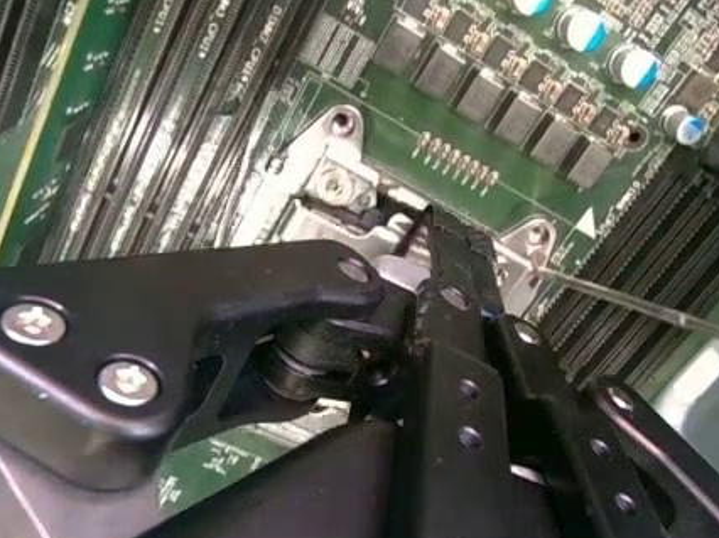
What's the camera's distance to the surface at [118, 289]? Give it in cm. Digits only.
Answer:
8.4
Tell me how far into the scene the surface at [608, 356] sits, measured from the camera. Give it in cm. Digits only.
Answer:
18.6
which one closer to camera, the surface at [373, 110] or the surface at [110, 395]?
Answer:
surface at [110, 395]
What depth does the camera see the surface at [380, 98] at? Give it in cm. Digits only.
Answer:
15.5
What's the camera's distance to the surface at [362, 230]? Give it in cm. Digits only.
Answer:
16.2
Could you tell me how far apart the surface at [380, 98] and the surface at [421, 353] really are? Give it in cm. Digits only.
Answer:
7.5
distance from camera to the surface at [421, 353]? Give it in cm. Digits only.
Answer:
10.1
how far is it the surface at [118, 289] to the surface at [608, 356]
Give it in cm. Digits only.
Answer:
14.5
